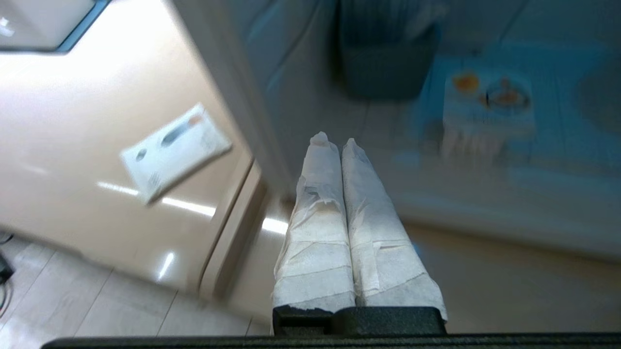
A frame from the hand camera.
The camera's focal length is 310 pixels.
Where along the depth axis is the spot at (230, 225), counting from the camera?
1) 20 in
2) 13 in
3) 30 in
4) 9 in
2) 13 in
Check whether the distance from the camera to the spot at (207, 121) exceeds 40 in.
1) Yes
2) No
2) No
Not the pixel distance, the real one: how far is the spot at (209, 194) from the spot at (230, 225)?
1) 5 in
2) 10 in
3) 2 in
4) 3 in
4) 3 in
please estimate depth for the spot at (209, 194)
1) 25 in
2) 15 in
2) 15 in
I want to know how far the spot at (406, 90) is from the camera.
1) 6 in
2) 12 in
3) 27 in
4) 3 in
2) 12 in
